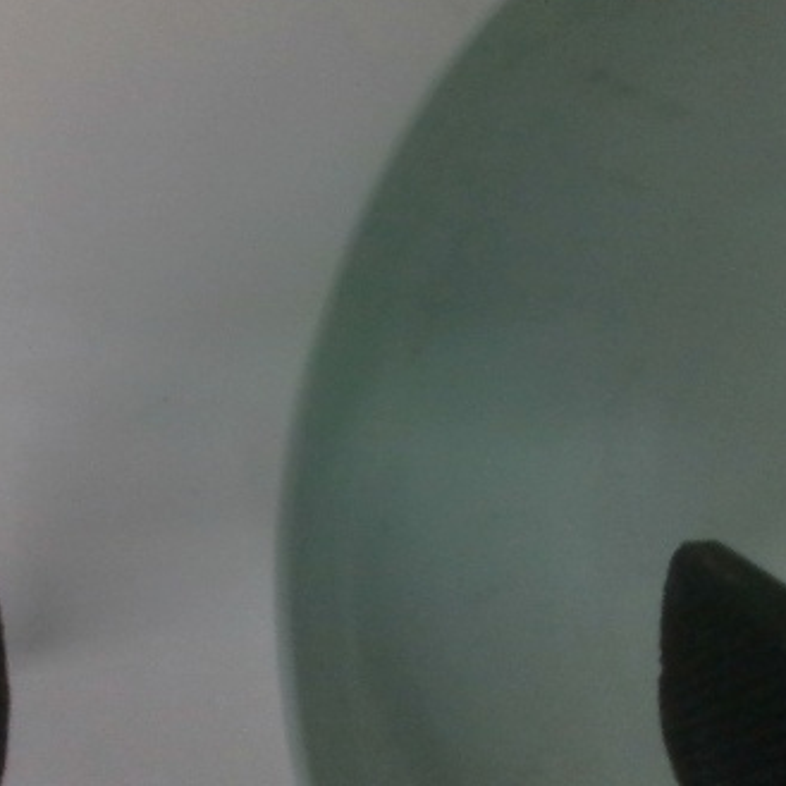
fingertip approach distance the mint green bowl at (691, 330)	0.036 metres
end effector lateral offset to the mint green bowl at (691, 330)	0.048 metres to the right
